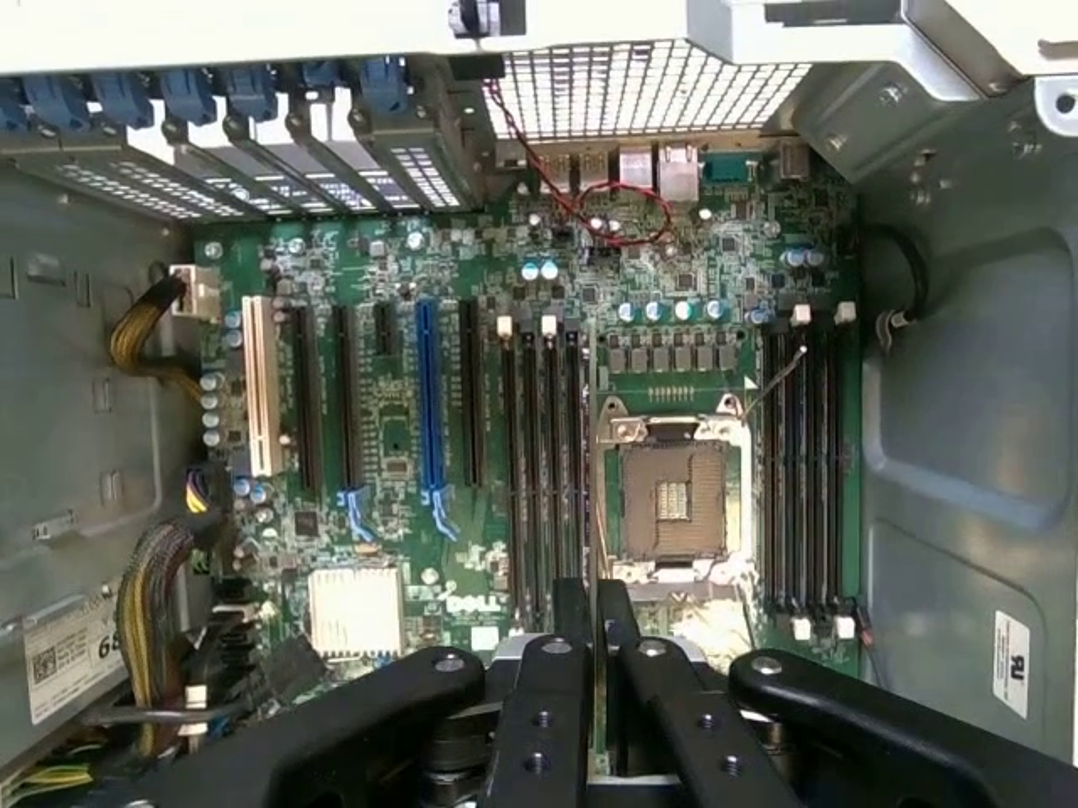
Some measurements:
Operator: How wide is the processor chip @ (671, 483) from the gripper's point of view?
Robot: 4.8 cm
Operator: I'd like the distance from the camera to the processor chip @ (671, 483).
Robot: 32.2 cm
